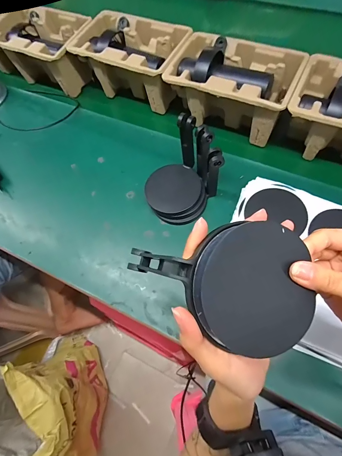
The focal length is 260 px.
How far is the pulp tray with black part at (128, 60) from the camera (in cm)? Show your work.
Endpoints: (67, 49), (191, 29)
Actual size: about 27.3 cm
Apparent size = sqrt((191 - 67)^2 + (49 - 29)^2) = 126 px
Depth = focal length * actual size / apparent size = 260 * 27.3 / 126 = 56.3 cm
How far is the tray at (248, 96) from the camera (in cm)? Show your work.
Endpoints: (171, 61), (289, 102)
Actual size: about 24.0 cm
Apparent size = sqrt((289 - 171)^2 + (102 - 61)^2) = 125 px
Depth = focal length * actual size / apparent size = 260 * 24.0 / 125 = 49.9 cm
